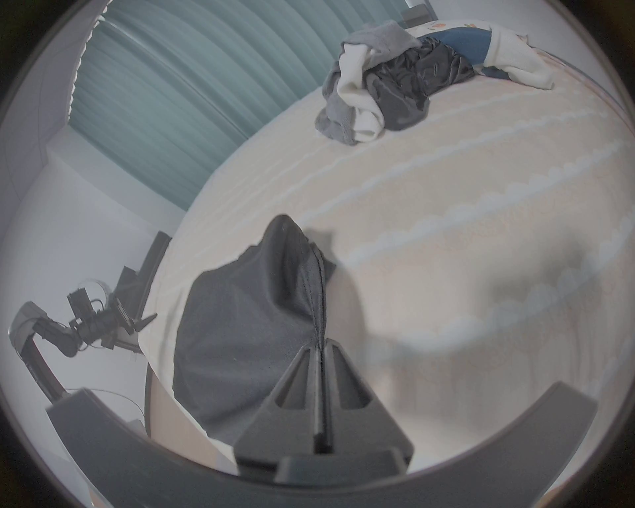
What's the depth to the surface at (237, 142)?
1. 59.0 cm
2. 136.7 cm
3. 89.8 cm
2
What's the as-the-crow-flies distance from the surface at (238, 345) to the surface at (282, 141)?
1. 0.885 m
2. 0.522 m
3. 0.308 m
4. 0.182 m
2
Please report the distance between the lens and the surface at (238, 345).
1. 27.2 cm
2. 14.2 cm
2
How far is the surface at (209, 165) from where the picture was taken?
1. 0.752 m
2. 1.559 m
2
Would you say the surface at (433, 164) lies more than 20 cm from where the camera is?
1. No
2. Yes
1
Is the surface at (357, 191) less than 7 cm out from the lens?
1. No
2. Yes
1
